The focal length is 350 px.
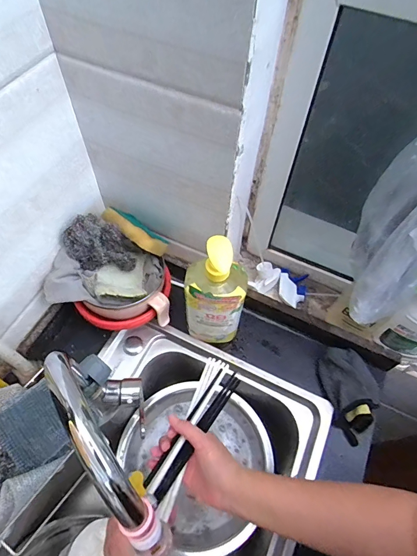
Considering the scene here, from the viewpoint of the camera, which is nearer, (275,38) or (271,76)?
(275,38)

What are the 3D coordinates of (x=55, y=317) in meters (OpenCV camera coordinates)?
(-0.279, 0.073, 0.641)

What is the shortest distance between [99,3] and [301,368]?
0.601 metres

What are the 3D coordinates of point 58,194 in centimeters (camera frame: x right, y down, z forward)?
(-23.3, -13.0, 54.5)

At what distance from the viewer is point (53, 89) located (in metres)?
0.452

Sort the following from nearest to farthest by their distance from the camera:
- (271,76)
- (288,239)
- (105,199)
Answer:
1. (271,76)
2. (105,199)
3. (288,239)

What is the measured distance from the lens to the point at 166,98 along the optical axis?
1.352 feet

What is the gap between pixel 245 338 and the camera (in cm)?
67.8

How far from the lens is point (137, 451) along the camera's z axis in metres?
0.706

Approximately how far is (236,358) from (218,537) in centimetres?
32.4

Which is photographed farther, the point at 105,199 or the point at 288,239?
the point at 288,239

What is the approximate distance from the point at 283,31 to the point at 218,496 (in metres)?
0.537

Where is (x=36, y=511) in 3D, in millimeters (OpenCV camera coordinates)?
(-267, 363, 546)

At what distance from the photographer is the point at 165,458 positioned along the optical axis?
1.493ft

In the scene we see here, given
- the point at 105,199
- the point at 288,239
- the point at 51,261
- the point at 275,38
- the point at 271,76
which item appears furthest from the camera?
the point at 288,239

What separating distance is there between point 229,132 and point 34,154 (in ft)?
0.861

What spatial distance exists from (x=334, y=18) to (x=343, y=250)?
489 mm

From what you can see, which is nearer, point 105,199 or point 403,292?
point 403,292

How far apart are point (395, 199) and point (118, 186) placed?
427 mm

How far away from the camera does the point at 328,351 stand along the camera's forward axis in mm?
632

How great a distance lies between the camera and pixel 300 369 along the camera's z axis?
646mm

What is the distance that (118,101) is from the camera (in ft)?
1.481

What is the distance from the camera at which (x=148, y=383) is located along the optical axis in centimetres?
75.2
